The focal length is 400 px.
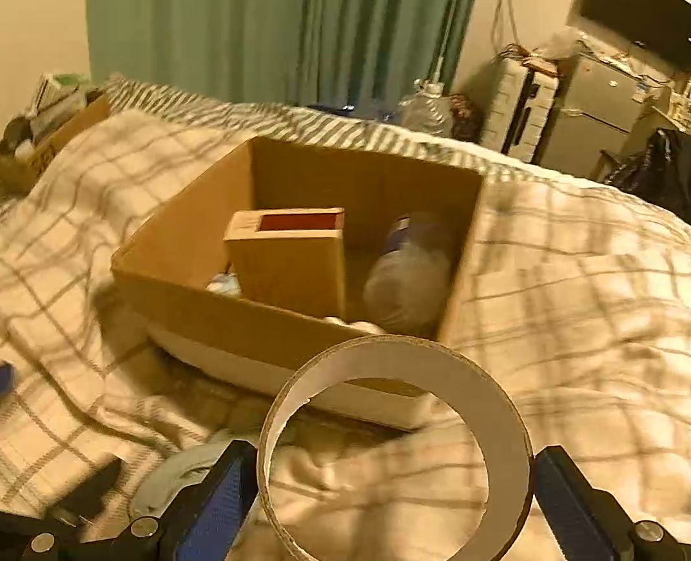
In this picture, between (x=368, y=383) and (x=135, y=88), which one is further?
(x=135, y=88)

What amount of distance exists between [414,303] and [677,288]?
0.256m

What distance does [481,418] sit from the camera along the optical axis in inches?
4.77

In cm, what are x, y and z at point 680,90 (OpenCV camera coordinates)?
(182.0, -120.8, 147.4)

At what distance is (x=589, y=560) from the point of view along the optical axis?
5.4cm

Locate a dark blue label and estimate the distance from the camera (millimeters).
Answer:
(403, 233), 316 millimeters

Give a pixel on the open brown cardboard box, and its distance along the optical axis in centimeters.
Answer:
(193,242), 31.4 centimeters

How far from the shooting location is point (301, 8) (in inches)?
75.79

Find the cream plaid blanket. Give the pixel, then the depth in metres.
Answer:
(612, 319), 0.256 metres

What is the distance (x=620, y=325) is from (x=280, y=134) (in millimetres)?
468

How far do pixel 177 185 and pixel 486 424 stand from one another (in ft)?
1.263

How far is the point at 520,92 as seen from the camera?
160.3 centimetres

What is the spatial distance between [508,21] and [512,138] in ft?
2.415

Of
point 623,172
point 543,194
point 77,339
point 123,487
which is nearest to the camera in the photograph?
point 123,487

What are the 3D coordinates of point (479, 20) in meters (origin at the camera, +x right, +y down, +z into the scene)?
(0.669, -1.480, 1.778)

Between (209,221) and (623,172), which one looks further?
(623,172)

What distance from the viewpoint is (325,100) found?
7.767 ft

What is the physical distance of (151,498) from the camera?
0.651 feet

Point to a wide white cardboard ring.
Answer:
(502,422)

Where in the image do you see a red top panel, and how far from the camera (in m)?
(301, 222), 0.250 m

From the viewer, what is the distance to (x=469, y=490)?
175 mm

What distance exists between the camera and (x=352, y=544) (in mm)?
160
